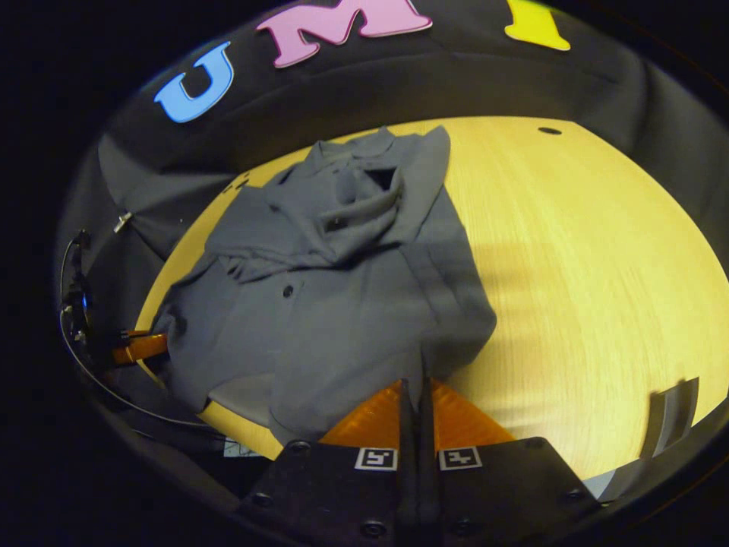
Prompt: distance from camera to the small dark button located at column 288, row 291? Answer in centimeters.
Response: 26.2 centimeters.

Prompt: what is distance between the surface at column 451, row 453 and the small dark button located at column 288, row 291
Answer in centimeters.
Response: 23.8 centimeters.

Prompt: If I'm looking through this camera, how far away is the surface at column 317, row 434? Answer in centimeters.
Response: 14.7 centimeters.

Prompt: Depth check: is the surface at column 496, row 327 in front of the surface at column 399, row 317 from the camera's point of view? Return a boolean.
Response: True

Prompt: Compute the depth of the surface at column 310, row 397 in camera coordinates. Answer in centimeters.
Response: 17.1 centimeters.

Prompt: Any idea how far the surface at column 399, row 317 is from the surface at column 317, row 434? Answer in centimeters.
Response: 12.8 centimeters.

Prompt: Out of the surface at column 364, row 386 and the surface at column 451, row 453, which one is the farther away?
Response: The surface at column 364, row 386.

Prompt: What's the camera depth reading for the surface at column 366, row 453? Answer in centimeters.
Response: 6.3 centimeters.

